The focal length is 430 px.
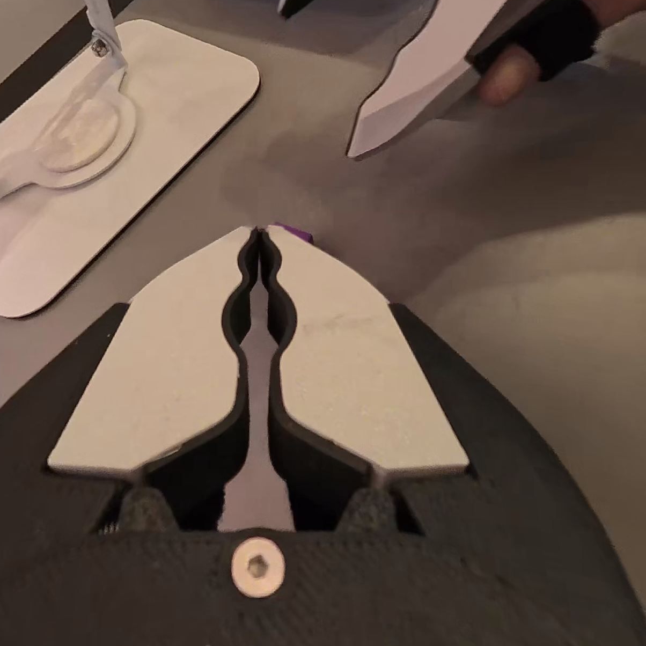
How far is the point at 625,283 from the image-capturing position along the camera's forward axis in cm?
19.6

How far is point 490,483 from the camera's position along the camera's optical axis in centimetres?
6.9

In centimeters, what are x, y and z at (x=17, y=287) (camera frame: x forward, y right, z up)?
(22.7, -17.9, 2.1)

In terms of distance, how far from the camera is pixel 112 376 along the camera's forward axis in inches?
2.92

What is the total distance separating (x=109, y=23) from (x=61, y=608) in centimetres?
33.0

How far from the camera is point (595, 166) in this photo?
21.5 centimetres

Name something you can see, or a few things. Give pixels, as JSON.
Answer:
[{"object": "purple cube", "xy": [298, 234]}]

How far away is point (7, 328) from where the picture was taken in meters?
0.223

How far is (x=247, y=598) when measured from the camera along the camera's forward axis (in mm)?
50

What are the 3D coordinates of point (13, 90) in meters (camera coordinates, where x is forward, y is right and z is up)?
(0.300, -0.256, 0.192)

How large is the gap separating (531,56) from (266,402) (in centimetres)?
17.4

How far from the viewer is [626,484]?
17.3 cm

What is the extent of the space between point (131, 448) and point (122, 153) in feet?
0.809

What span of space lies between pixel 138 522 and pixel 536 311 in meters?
0.180

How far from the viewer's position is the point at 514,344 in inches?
7.56
